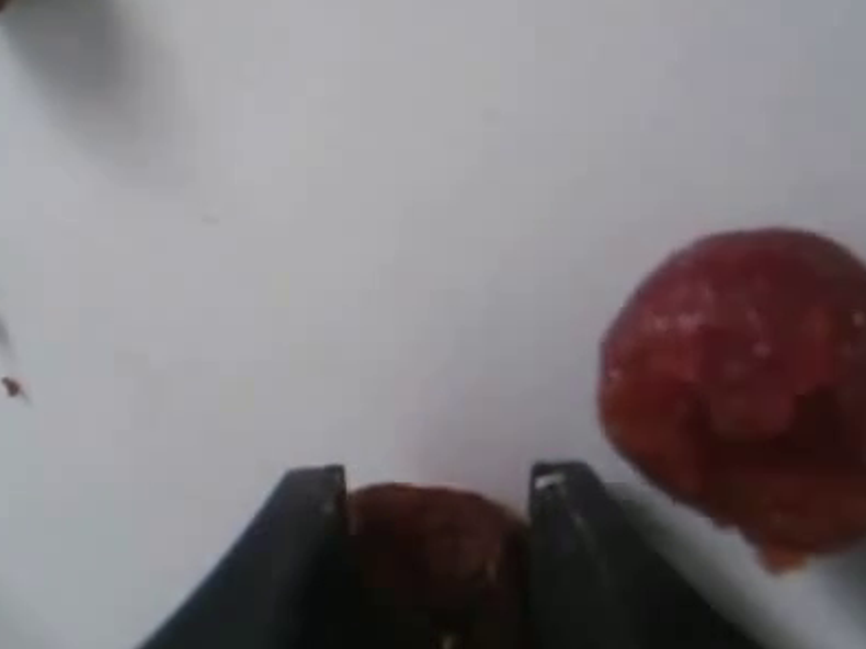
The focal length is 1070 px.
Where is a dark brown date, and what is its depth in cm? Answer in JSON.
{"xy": [435, 617], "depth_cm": 10.6}
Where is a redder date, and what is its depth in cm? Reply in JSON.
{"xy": [770, 384], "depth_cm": 8.5}
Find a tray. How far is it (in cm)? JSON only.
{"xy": [452, 44], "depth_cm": 11.1}
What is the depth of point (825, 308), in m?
0.084
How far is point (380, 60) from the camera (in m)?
0.116
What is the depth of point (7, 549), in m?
0.193
